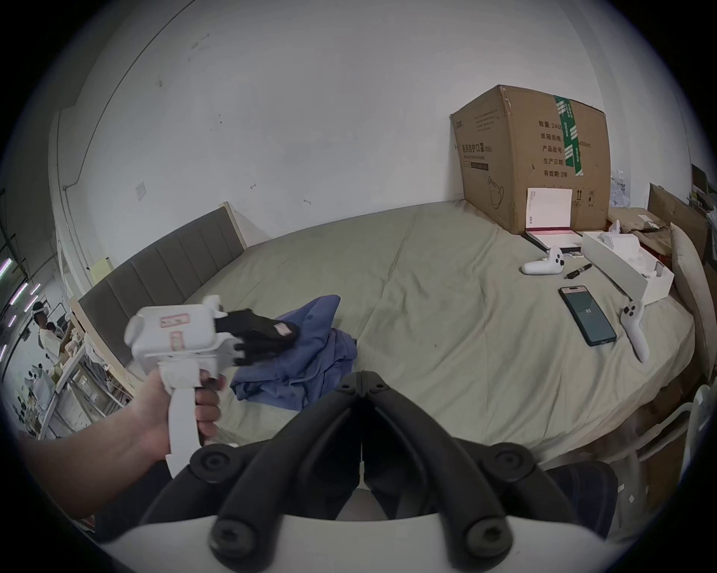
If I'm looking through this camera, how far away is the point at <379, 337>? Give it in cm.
37.0 cm
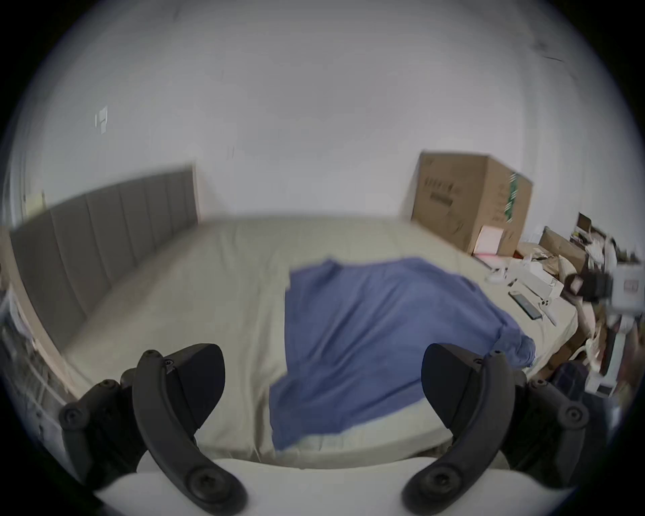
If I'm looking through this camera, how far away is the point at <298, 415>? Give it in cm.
21.4 cm
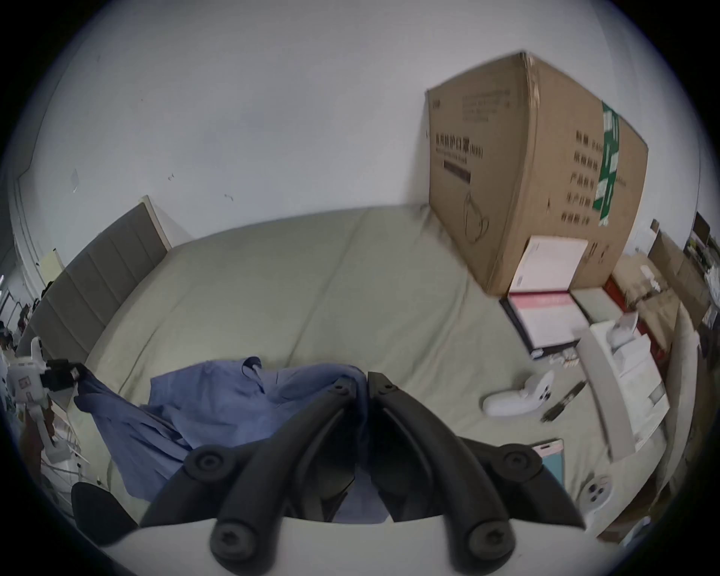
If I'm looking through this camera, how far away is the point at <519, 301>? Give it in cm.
39.3 cm
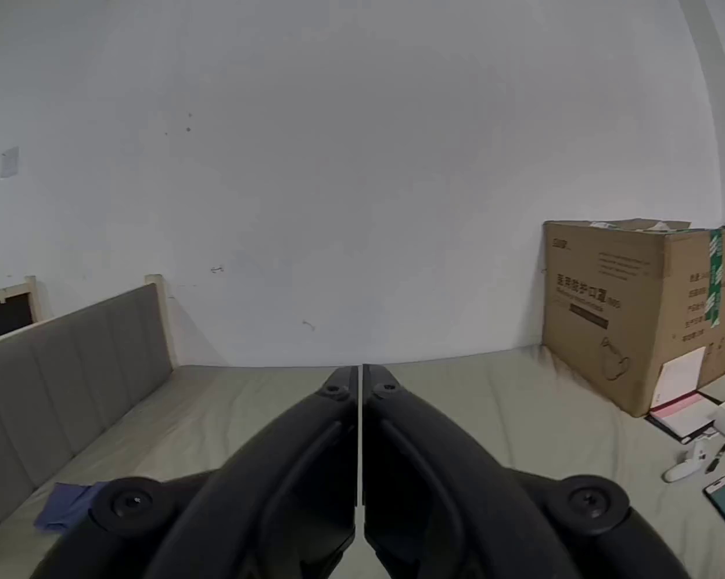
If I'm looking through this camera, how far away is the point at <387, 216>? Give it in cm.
112.7 cm
